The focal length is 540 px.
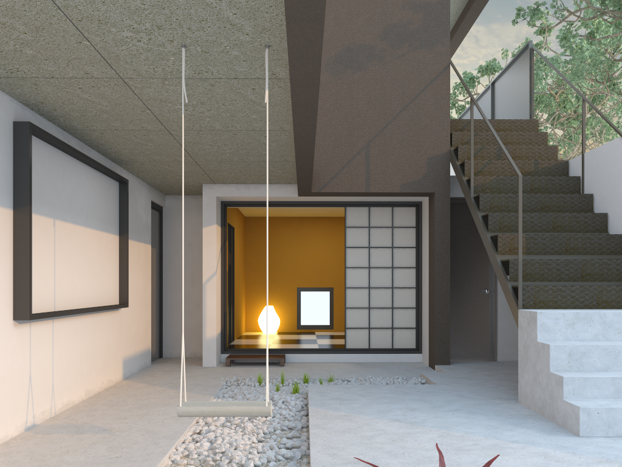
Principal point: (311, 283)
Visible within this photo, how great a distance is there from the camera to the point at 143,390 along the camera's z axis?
4.98 metres

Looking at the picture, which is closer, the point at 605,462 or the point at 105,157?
the point at 605,462

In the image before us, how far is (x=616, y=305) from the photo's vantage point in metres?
4.21

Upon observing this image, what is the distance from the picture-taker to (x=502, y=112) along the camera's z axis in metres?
7.63

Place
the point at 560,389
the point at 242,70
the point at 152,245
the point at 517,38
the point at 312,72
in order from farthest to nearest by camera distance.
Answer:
the point at 517,38
the point at 152,245
the point at 560,389
the point at 242,70
the point at 312,72

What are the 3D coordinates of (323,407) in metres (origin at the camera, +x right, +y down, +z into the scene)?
(0.09, 0.93, 4.03)

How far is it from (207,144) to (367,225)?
286 cm

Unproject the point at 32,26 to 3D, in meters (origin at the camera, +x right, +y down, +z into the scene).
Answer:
(-1.29, -1.20, 2.49)

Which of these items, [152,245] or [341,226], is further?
[341,226]

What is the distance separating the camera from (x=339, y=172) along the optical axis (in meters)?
6.13

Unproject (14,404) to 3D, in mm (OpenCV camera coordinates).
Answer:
(-1921, 779, 3471)

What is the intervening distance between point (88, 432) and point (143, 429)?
34cm

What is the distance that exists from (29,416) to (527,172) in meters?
5.12

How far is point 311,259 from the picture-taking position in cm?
961

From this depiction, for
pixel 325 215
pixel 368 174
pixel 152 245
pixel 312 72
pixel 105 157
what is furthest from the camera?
pixel 325 215

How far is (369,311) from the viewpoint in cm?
691

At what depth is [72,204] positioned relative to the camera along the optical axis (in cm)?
430

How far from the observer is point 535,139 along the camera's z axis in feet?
20.3

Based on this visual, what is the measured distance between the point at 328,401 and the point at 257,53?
2622 millimetres

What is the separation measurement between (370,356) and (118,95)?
447cm

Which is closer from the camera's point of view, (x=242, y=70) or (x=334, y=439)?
(x=242, y=70)

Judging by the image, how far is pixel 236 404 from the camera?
2673 millimetres

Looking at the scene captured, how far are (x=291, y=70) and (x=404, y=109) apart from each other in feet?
12.5
